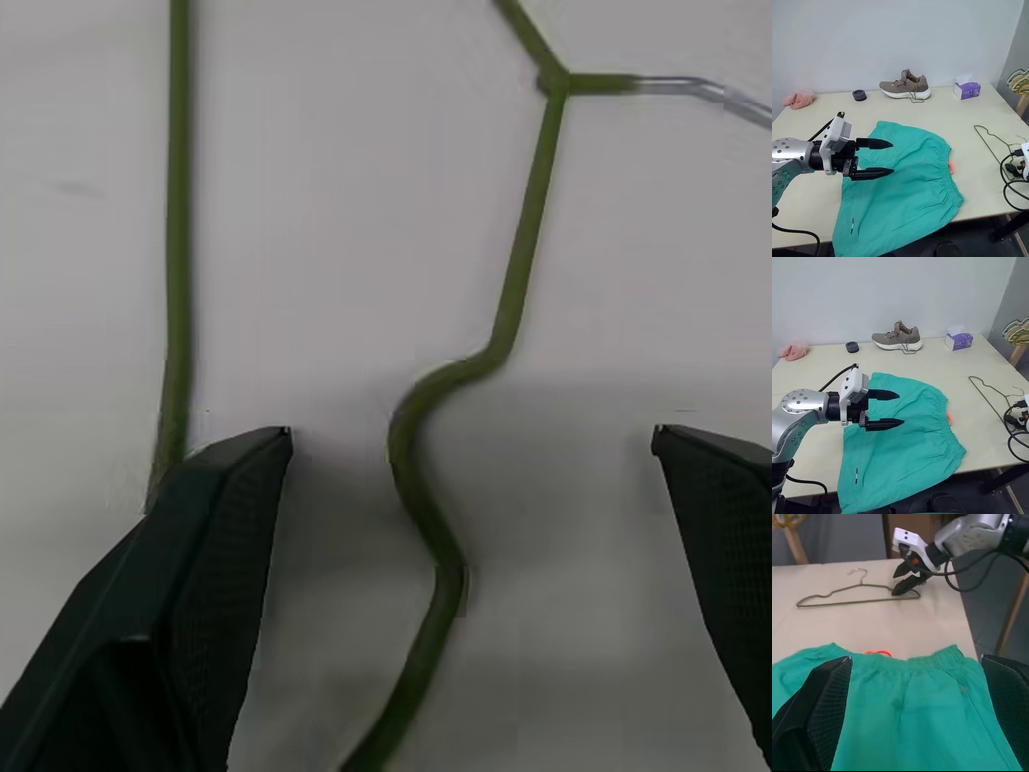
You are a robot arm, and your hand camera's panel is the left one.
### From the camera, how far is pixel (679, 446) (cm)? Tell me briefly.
The camera sees pixel (679, 446) at a depth of 9 cm.

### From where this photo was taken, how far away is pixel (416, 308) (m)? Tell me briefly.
Pixel (416, 308) sits 0.12 m from the camera.

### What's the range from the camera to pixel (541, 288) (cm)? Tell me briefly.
The distance from the camera to pixel (541, 288) is 12 cm.

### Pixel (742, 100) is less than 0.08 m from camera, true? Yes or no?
no

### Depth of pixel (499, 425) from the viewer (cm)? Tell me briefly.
Pixel (499, 425) sits 11 cm from the camera.

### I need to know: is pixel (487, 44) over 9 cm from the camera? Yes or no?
yes

